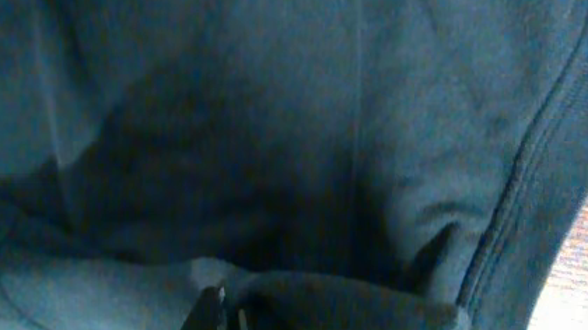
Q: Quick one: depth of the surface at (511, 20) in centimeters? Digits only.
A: 17
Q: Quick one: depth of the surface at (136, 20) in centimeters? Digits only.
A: 21
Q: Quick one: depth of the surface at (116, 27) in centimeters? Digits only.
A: 21
